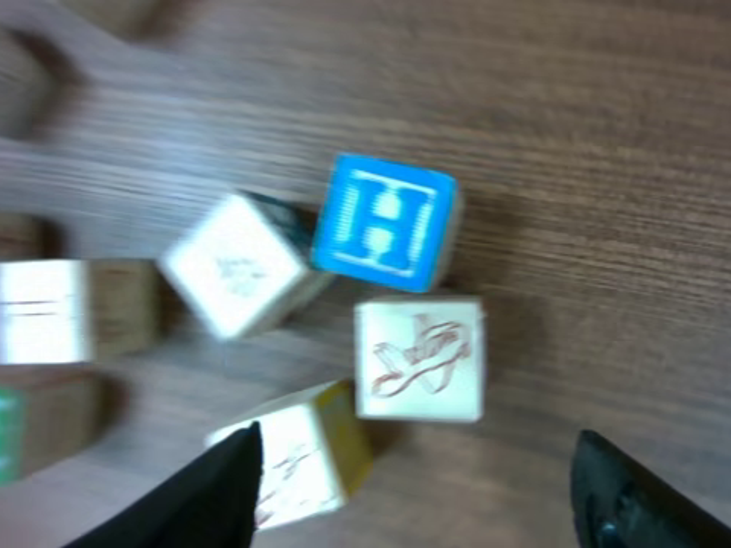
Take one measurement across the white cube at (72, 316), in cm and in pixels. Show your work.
Real size: about 2.9 cm
Endpoints: (71, 261), (73, 362)
Size in the image = sqrt((73 - 71)^2 + (362 - 261)^2) = 101 px
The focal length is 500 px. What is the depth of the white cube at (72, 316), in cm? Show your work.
Distance = focal length * real size / size in the image = 500 * 2.9 / 101 = 14.4 cm
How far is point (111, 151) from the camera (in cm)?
17.2
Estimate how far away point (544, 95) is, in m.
0.148
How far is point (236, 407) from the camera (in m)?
0.167
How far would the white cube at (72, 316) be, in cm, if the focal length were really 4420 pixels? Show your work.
Distance = focal length * real size / size in the image = 4420 * 2.9 / 101 = 126.9 cm
